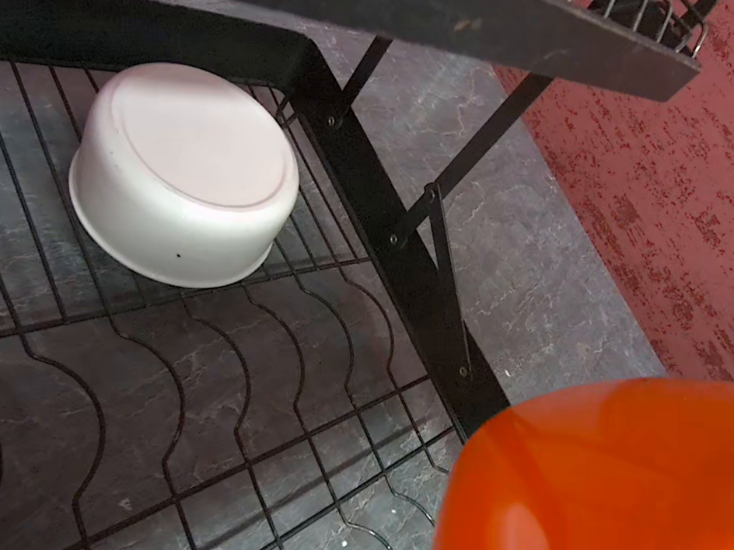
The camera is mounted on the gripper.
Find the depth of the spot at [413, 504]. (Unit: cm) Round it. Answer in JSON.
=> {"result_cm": 30}
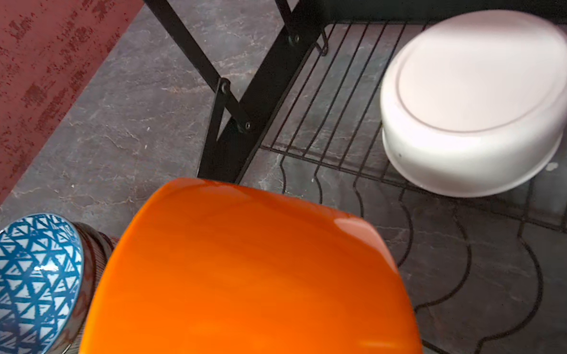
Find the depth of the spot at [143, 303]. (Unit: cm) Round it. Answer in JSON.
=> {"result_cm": 7}
